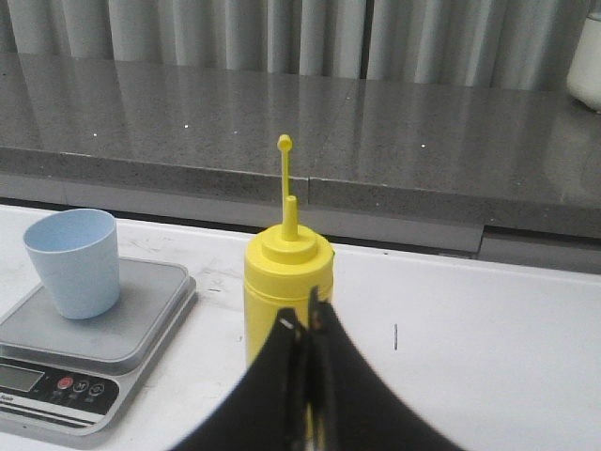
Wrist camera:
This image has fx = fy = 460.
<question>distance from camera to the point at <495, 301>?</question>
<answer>I'd say 53.1 cm.</answer>
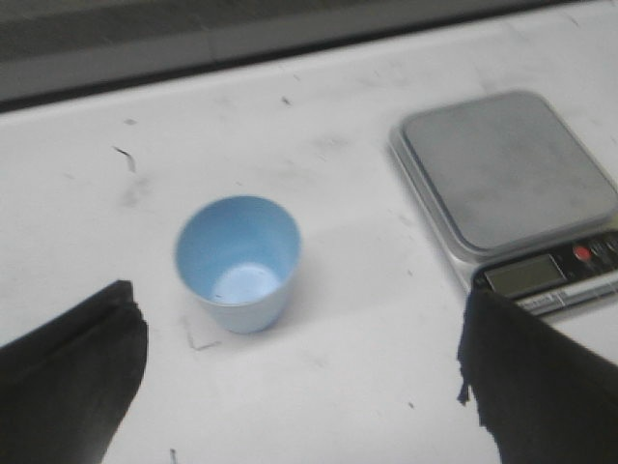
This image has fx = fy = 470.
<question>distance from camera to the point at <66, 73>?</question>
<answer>I'd say 43.4 cm.</answer>
